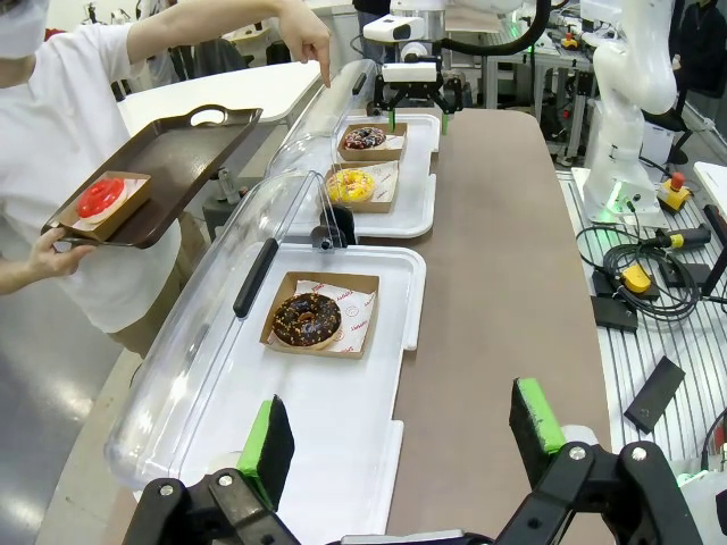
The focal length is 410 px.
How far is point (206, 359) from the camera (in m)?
0.359
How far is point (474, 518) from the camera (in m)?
0.374
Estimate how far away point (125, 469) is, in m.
0.286
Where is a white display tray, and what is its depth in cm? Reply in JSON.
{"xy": [336, 397], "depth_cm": 48.4}
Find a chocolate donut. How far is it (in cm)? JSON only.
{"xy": [307, 323], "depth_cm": 54.5}
